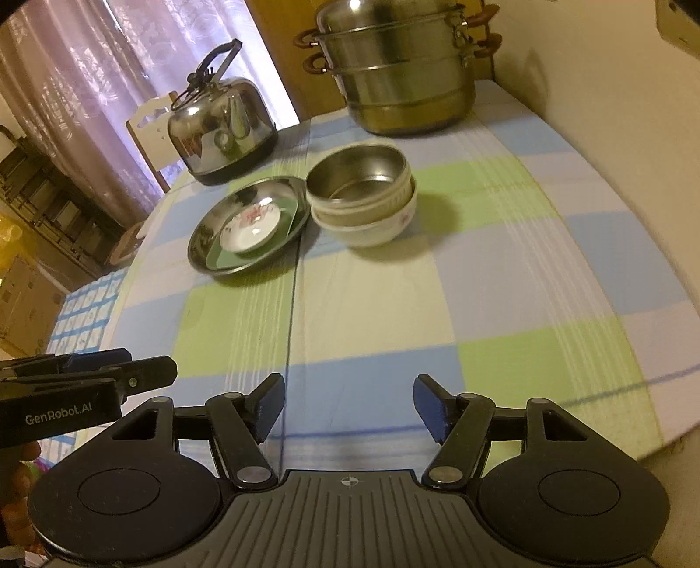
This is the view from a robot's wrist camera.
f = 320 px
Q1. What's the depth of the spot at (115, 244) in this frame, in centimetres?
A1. About 194.3 cm.

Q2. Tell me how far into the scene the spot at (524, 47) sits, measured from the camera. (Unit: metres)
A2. About 0.411 m.

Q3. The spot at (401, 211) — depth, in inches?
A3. About 12.7 in.

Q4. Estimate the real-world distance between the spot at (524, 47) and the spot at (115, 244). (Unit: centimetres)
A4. About 257.2 cm.

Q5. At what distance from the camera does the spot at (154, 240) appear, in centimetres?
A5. About 59.9 cm.

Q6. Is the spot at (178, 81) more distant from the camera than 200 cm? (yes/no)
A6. No.

